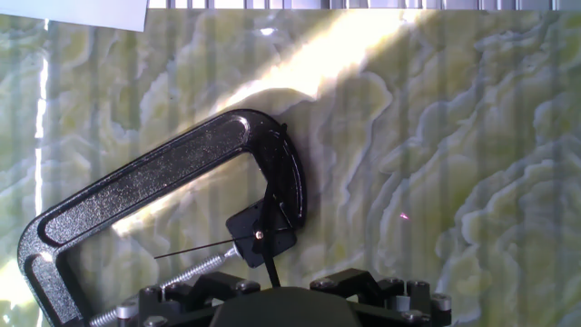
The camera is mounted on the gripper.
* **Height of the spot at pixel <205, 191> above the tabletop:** 0.0 inches
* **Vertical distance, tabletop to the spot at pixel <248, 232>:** 1.0 inches
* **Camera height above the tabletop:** 16.4 inches
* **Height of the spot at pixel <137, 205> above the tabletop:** 0.7 inches
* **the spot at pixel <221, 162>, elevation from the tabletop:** 0.7 inches
